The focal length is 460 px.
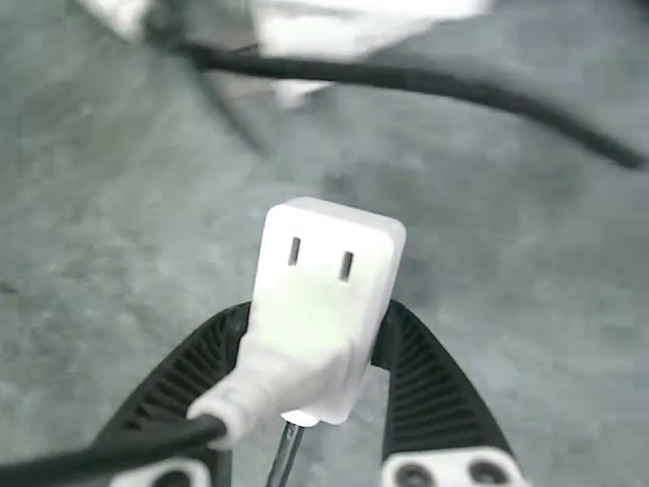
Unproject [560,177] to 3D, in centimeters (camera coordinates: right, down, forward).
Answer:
(6.2, -1.9, 12.7)

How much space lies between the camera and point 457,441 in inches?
3.23

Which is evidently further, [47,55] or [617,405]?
[617,405]

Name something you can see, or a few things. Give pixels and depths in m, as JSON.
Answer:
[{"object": "white outlet socket", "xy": [325, 275], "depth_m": 0.108}]

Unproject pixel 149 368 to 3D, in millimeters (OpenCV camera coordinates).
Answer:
(-60, 41, 150)

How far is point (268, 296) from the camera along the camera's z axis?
0.11 metres

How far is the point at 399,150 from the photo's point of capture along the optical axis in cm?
12.7

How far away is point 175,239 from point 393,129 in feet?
0.23

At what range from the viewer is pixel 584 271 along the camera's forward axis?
0.14 meters

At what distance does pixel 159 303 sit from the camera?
143 millimetres

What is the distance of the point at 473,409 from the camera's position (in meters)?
0.09

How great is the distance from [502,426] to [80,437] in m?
0.14

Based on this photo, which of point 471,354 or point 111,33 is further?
point 471,354

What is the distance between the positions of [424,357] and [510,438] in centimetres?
7.4

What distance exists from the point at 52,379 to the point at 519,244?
0.15 m

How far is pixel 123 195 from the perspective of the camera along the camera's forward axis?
134mm

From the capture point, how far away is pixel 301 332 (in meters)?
0.11

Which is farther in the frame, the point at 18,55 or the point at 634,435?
the point at 634,435
